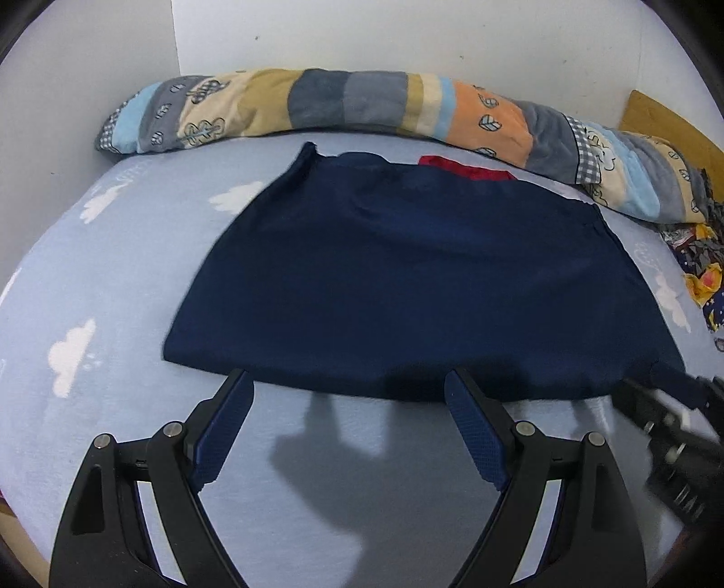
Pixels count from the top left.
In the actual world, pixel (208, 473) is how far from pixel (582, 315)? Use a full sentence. From pixel (208, 473) to pixel (582, 315) it is 10.8 inches.
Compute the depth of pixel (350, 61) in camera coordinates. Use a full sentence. Seen from the camera, pixel (350, 61) lies at a depth of 28.1 inches.
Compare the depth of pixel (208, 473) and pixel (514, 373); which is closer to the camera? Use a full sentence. Pixel (208, 473) and pixel (514, 373) differ in depth, and the closer of them is pixel (208, 473).
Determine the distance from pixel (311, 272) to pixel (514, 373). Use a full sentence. The actual distance between pixel (311, 272) and pixel (514, 373) is close to 6.7 inches.
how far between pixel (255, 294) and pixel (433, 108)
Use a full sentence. The distance of pixel (255, 294) from pixel (433, 108) is about 17.8 inches.
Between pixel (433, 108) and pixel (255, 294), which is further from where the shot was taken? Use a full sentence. Of pixel (255, 294) and pixel (433, 108), the one with the larger depth is pixel (433, 108).
